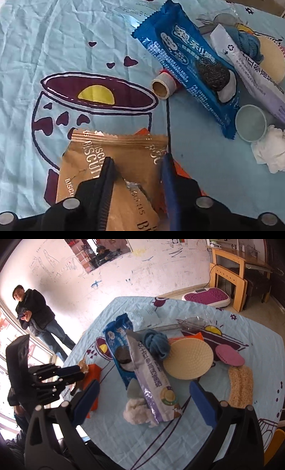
The distance of the blue cookie pack at [191, 67] from the brown biscuit bag at [118, 186] is about 10.8 cm.
The camera is separated from the worktop at [23, 52] by 19.4 cm.
The worktop at [23, 52] lies at a distance from point [182, 152] of about 18.4 cm.
